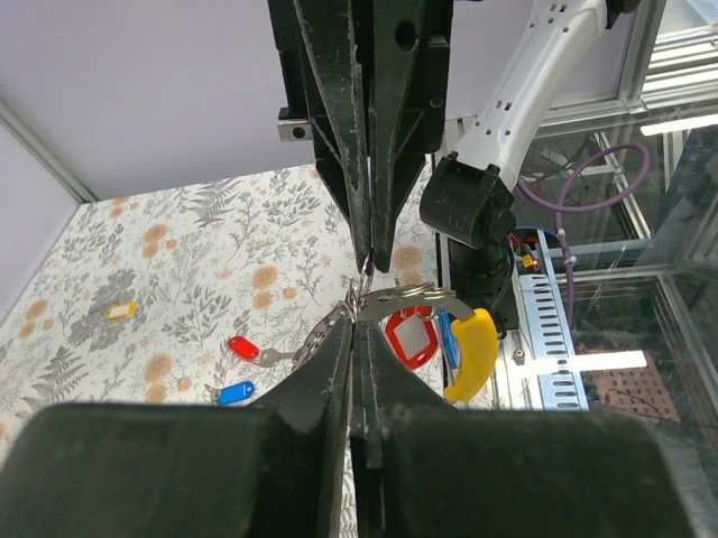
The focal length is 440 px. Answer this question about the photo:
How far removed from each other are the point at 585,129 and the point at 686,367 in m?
0.406

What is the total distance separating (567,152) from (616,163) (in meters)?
0.075

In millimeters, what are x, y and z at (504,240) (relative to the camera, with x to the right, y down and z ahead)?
(153, -37, 468)

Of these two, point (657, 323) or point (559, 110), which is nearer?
point (657, 323)

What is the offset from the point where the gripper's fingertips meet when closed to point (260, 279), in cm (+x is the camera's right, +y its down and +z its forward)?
(-13.9, -1.2, 47.0)

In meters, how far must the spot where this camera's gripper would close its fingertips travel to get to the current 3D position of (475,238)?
0.308

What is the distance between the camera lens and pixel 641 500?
29 millimetres

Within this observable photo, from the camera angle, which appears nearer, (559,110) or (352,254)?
(352,254)

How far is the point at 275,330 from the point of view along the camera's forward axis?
55.6cm

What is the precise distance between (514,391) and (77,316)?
2.094 feet

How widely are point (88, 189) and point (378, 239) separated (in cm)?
96.5

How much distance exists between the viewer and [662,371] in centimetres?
41.5

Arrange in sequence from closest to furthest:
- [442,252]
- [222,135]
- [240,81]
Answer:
[442,252] < [240,81] < [222,135]

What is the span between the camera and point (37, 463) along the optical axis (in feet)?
0.101

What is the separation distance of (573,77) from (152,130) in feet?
2.364

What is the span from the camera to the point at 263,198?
734 millimetres

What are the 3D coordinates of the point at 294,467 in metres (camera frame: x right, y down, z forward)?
(-0.007, 0.019, 0.043)

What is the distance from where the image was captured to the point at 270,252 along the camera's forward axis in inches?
25.50

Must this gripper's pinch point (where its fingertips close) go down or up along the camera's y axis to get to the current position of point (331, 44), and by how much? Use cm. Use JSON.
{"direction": "up", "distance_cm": 9.7}

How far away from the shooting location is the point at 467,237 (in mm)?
427

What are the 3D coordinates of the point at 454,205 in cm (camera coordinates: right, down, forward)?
(9.1, -6.7, 42.6)

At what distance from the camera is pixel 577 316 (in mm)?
470

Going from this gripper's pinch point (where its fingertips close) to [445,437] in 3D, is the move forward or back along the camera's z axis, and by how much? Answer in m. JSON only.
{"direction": "back", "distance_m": 0.117}

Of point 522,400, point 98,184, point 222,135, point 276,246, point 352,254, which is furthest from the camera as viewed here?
point 98,184

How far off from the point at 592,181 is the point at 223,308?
1.761 ft

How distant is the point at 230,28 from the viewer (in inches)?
25.27
